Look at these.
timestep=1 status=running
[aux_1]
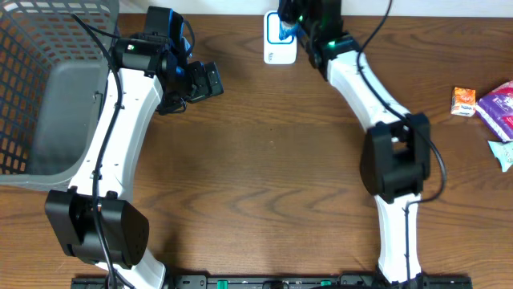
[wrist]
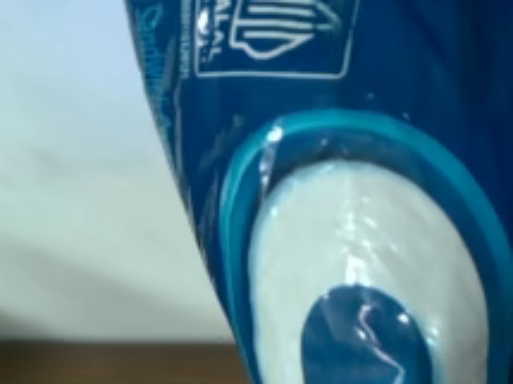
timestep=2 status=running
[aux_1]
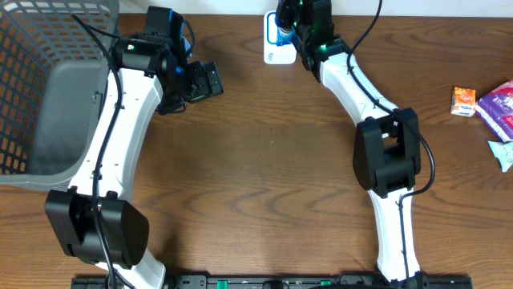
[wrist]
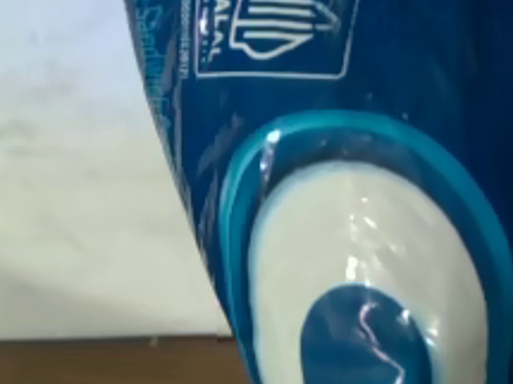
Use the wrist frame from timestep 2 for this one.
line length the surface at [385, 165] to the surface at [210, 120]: 0.017 meters.
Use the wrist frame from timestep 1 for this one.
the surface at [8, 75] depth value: 0.273 meters.
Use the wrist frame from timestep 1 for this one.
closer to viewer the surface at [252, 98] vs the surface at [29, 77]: The surface at [252, 98].
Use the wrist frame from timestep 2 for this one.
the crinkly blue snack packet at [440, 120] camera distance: 0.063 meters.
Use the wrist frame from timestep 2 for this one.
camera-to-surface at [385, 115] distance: 0.064 meters.
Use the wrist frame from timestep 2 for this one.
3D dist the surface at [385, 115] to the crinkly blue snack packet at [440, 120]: 0.005 meters.
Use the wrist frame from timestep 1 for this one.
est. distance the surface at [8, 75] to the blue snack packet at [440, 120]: 0.233 meters.
